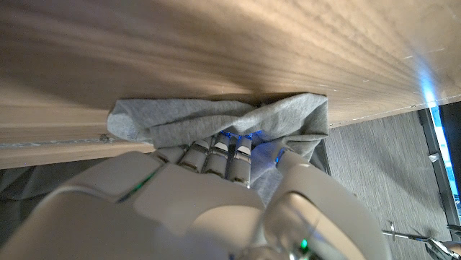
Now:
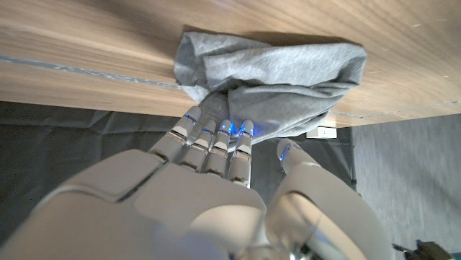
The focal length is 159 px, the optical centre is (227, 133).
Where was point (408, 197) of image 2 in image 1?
[376, 181]
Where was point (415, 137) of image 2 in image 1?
[372, 127]
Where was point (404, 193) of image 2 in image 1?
[372, 178]
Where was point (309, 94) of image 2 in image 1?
hidden
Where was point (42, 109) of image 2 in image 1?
out of view
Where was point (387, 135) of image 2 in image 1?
[350, 128]
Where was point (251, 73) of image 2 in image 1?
hidden
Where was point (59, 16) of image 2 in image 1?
out of view
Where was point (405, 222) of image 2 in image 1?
[377, 205]
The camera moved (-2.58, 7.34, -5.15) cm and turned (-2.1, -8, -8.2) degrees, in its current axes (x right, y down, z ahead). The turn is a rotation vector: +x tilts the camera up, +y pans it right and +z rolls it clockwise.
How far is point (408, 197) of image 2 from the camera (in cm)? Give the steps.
Match in image 1: (376, 181)
Lens distortion: small, but non-square pixels can throw off triangulation
Estimated depth ≈ 138.2 cm
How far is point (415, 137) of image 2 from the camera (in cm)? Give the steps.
Match in image 1: (372, 127)
Lens distortion: small
Without the rotation = (372, 127) rotated by (2.1, 8, 8.2) degrees = (418, 146)
Disparity in y = 146 - 137 = 9 px, too small to triangulate
Estimated depth ≈ 137.7 cm
